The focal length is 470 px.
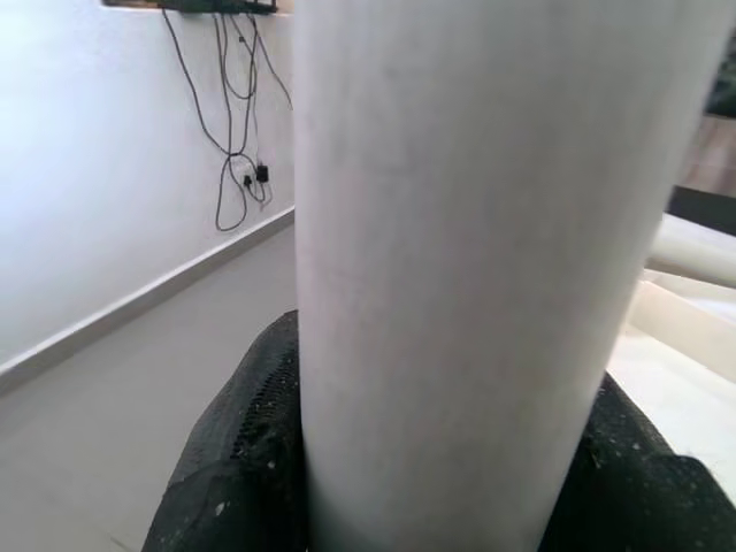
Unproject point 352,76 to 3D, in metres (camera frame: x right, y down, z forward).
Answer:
(-0.002, -0.021, 0.048)

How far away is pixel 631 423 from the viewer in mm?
64

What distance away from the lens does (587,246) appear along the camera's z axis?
0.052 meters

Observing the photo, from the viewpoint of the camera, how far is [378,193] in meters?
0.051

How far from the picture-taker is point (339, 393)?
5.7 centimetres

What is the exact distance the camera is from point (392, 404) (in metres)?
0.057

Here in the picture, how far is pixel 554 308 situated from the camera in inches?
2.15

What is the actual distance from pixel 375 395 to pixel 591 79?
4.1 centimetres

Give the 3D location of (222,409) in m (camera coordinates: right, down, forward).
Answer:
(-0.021, 0.019, 0.065)

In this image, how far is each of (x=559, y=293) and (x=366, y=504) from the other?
35 mm

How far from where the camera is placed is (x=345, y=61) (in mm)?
47

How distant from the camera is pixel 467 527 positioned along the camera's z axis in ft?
0.188

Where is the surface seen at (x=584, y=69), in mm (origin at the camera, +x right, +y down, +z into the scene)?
(21, -20, 44)

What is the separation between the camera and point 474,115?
0.150ft

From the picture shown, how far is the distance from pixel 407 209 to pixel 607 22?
0.084 ft
